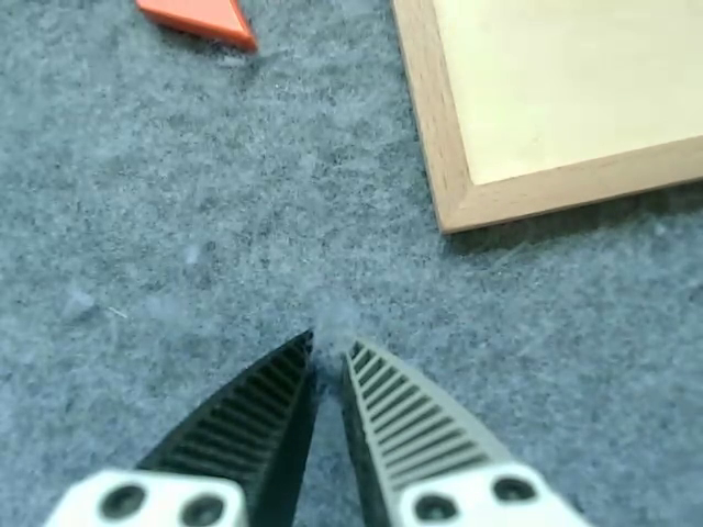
What's the camera's distance to point column 355, row 225? Use centimetres. roughly 13.4 cm
What's the depth to point column 363, row 314? Use centimetres. roughly 13.2 cm
What distance is point column 533, row 211 from the camera at? Use centimetres. roughly 12.2 cm
How far is point column 174, row 44 from where the picture was taken? Use centimetres. roughly 14.3 cm
